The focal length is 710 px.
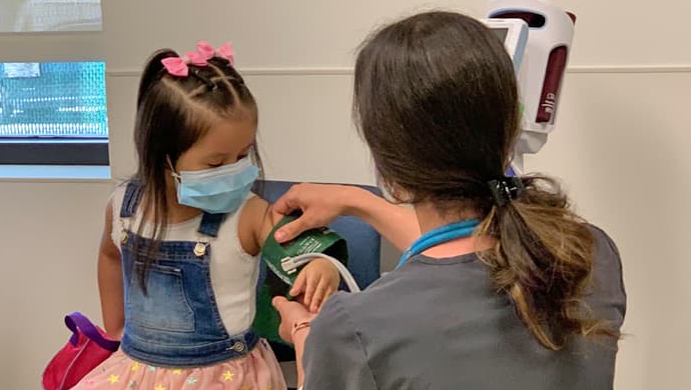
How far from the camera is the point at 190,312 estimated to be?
1.30 meters

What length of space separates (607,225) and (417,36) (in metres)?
1.23

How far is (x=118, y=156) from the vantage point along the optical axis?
6.35 feet

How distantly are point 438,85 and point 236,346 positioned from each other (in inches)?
29.2

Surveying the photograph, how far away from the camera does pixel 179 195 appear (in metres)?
1.25

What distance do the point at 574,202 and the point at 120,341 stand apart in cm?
113

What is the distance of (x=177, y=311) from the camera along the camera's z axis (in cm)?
130

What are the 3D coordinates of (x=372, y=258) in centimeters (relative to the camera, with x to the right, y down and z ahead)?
(6, 13, 144)

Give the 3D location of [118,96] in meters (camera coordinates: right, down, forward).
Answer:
(-0.61, -0.26, 1.89)

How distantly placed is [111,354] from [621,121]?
1.31m

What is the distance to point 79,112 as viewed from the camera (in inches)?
86.1

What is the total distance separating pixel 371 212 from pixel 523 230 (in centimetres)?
61

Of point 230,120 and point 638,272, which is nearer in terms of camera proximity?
point 230,120

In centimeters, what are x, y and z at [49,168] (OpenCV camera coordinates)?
(-89, -8, 212)

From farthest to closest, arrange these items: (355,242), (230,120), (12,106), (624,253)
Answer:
(12,106) → (624,253) → (355,242) → (230,120)

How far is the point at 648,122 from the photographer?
1.75 m

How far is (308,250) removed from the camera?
1237 mm

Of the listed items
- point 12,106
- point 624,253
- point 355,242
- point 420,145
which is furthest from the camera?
point 12,106

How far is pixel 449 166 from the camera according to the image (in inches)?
31.0

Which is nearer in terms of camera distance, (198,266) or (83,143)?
(198,266)

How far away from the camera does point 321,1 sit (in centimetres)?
178

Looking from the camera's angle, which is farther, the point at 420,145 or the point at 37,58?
the point at 37,58

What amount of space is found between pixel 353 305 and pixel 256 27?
1210mm
